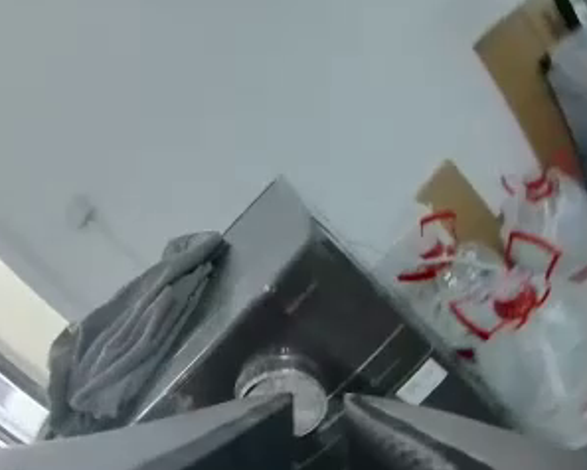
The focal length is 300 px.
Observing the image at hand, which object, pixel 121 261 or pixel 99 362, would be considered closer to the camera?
pixel 99 362

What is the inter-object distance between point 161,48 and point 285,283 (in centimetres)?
89.2

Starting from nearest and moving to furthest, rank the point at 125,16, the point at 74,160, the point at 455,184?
the point at 125,16 < the point at 74,160 < the point at 455,184

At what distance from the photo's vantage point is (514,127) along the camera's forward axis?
92.6 centimetres

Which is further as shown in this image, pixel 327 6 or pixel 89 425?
pixel 327 6

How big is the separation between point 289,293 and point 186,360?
0.10 m

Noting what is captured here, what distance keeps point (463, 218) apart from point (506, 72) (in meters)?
0.57

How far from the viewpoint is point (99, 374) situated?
254 mm

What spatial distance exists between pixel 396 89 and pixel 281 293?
899 mm

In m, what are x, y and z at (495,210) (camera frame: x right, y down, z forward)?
(0.781, -0.103, 1.008)

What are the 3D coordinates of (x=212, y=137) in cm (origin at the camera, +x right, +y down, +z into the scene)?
(-23.9, -28.6, 85.1)

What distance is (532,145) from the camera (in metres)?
0.94

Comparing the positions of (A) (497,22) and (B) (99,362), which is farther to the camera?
(A) (497,22)

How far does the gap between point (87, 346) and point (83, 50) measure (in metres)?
0.89

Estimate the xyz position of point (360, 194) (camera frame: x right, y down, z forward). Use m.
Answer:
(0.216, -0.133, 0.944)

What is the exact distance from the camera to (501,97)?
88.7 cm

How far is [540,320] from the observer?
351 mm

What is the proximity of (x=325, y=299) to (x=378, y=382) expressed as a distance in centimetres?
8.3

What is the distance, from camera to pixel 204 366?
0.20 metres

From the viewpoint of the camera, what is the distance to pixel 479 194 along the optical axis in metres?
0.95

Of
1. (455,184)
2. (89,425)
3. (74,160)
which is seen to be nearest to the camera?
(89,425)

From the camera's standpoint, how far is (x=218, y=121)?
0.84 meters

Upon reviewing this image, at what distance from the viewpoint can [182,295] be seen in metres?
0.32
